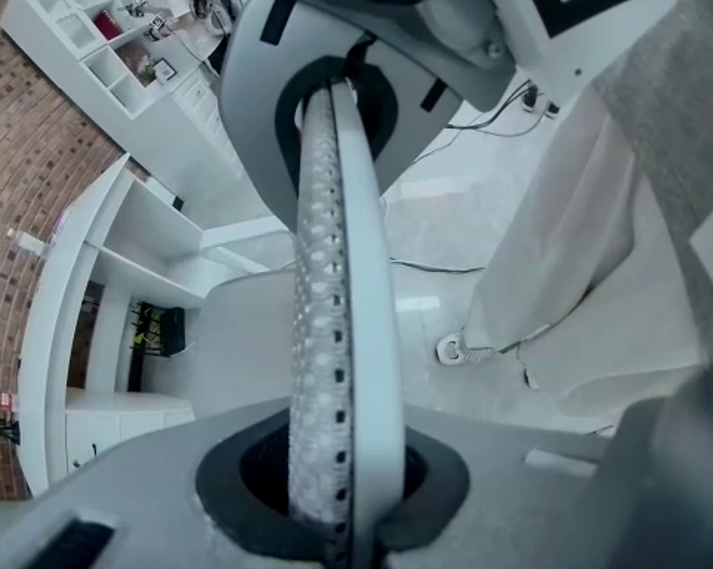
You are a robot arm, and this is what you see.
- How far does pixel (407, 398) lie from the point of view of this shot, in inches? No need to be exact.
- Approx. 30 in
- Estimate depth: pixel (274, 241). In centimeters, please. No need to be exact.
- Approx. 112 cm
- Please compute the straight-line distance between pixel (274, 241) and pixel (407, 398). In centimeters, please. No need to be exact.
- Approx. 96 cm
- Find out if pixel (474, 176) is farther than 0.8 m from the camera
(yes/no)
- Yes
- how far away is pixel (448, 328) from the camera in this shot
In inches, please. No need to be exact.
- Approx. 33 in
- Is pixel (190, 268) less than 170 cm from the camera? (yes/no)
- Yes
